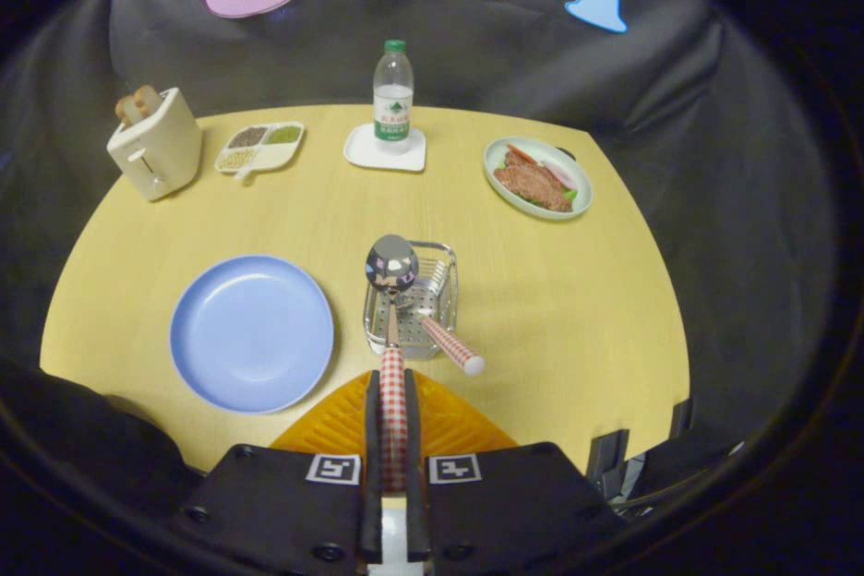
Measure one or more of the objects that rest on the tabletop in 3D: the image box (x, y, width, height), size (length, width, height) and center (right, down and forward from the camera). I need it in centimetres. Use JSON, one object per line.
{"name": "blue plate", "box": [170, 256, 164, 158], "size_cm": [21.0, 20.7, 1.8], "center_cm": [-21.0, 7.0, 29.2]}

